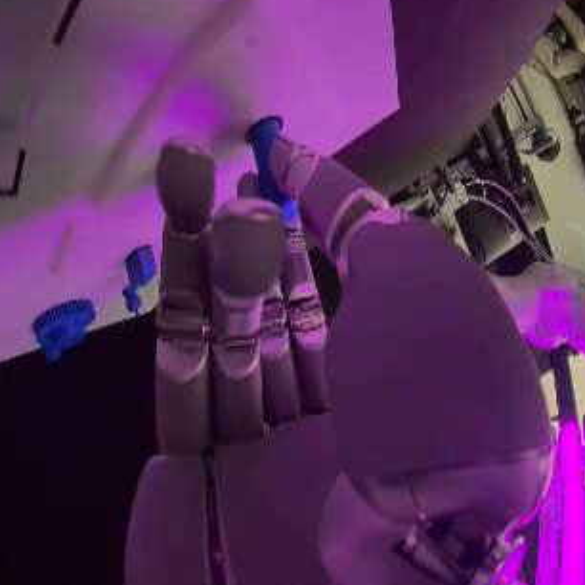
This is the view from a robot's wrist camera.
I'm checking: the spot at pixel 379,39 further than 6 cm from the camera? Yep
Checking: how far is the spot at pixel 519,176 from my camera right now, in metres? ~0.410 m
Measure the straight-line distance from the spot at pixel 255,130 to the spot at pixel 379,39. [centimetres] ~8.0 cm
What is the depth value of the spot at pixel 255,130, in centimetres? ~12.2 cm
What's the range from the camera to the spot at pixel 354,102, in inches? ~6.1 in
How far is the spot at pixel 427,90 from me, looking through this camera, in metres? ~0.180 m
